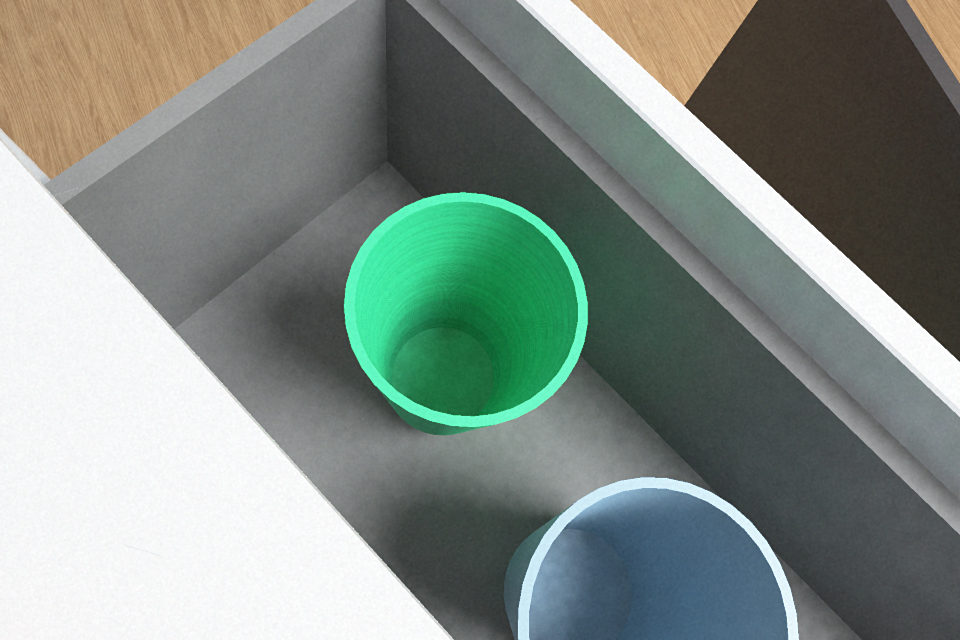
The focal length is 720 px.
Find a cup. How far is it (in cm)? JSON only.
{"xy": [465, 312], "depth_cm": 30.2}
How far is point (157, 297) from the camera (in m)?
0.28
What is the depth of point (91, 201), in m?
0.21
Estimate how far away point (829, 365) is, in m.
0.21
